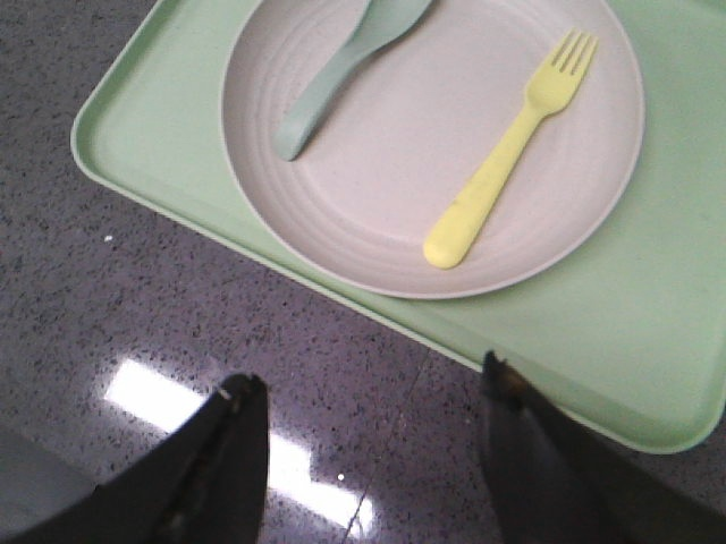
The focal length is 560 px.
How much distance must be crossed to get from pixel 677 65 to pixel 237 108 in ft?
0.842

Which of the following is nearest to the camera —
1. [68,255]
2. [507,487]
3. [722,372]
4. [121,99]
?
[507,487]

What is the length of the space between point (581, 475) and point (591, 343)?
0.231 meters

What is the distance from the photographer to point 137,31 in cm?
34.3

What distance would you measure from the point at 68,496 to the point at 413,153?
0.842 ft

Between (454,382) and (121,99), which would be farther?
(121,99)

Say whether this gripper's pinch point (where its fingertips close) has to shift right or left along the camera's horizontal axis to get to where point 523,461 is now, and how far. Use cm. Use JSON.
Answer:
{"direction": "right", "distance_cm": 2.3}

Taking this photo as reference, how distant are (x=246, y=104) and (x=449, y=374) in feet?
0.620

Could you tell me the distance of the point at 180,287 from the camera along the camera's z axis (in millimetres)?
311

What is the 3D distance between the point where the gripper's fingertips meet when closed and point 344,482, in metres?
0.179

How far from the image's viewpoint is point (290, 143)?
320mm

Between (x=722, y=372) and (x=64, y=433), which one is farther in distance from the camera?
(x=64, y=433)

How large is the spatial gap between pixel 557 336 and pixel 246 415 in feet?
0.741

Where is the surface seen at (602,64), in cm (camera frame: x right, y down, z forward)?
(14.1, -11.3, 32.6)

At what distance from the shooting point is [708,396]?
27.0cm

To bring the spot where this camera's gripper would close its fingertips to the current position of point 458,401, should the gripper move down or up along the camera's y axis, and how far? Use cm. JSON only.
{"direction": "down", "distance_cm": 4.1}

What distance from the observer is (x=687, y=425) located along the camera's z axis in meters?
0.267

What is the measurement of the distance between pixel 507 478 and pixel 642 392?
0.707 feet

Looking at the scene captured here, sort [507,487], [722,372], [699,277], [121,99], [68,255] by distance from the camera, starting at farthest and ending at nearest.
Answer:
[121,99], [68,255], [699,277], [722,372], [507,487]

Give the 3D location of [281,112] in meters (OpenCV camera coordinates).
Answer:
(-0.046, -0.088, 0.336)

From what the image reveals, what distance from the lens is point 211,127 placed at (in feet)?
1.100

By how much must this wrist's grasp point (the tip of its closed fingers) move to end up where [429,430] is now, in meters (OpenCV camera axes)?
(0.032, 0.054, 0.165)

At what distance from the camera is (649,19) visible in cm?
33.9

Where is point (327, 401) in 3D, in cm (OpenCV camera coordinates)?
(-1.7, 7.4, 28.8)

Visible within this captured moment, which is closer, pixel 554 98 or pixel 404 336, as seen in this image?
pixel 404 336

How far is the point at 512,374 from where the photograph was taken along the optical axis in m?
0.107

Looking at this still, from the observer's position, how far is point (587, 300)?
0.293m
